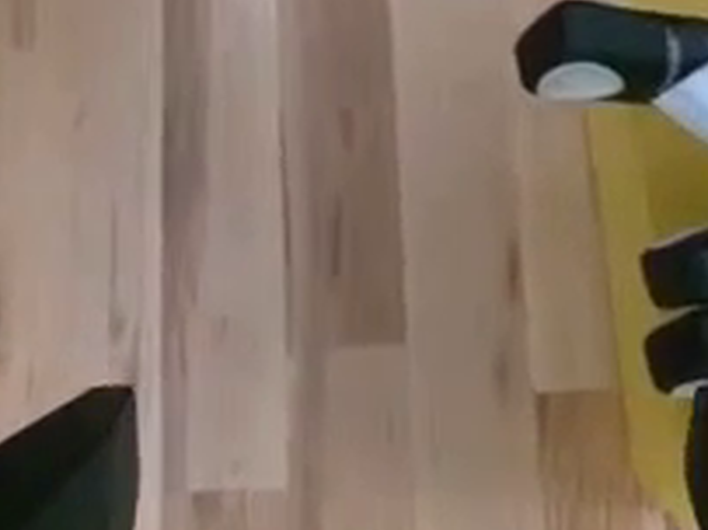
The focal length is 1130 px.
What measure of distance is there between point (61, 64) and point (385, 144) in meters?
0.13

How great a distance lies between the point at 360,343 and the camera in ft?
1.34

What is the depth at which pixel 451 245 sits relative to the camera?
420 mm

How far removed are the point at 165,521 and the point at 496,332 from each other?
5.30 inches

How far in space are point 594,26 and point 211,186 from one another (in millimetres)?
156

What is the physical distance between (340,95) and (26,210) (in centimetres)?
12.4

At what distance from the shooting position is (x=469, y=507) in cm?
39.8

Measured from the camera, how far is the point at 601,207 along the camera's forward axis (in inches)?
16.66

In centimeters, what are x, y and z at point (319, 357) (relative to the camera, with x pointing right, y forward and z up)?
(-1.3, 40.6, -3.3)

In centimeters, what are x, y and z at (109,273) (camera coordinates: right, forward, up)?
(-8.8, 40.7, -0.3)

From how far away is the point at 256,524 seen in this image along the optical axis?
39.1 cm

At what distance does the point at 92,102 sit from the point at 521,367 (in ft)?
0.61

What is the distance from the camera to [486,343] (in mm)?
412

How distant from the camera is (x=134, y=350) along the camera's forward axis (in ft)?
1.32

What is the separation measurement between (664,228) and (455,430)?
109mm

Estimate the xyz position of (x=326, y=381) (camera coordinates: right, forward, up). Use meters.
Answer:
(-0.010, 0.404, -0.041)

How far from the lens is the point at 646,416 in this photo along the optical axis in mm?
396

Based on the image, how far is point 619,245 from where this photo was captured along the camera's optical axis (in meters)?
0.42
